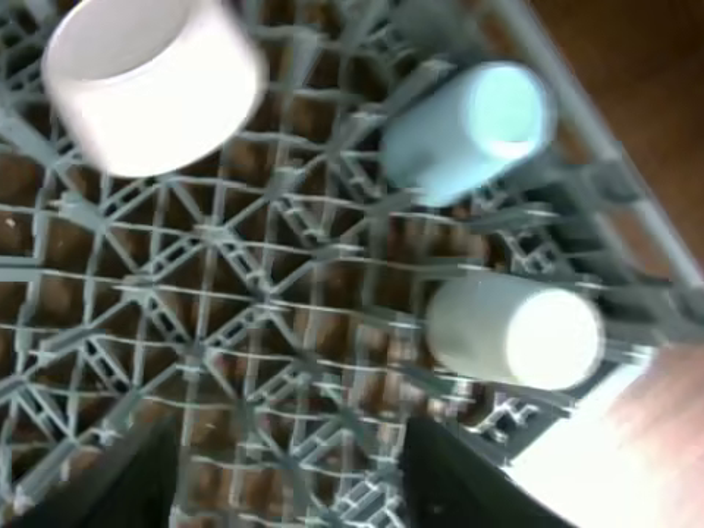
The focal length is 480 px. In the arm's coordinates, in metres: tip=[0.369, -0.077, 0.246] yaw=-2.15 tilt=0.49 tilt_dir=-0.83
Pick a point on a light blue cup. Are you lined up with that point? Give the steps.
Light blue cup: pixel (480, 125)
Going straight down, the gripper lands at: (245, 327)
Error right in the picture: about 0.124 m
Error up in the picture: about 0.119 m
Picture right, in the arm's axes = (cos(yaw), sin(yaw)) = (cos(-2.15), sin(-2.15)) = (-0.547, -0.837)
Picture up, in the arm's axes = (-sin(yaw), cos(yaw)) = (0.837, -0.547)
Move = error right * picture right + error up * picture up = 0.124 * (-0.547, -0.837) + 0.119 * (0.837, -0.547) = (0.032, -0.169) m
Target = tip + move = (0.369, -0.077) + (0.032, -0.169) = (0.401, -0.246) m
Distance to move = sqrt(0.032^2 + (-0.169)^2) = 0.172 m
Lined up (within 0.02 m)? 0.172 >= 0.02, so no
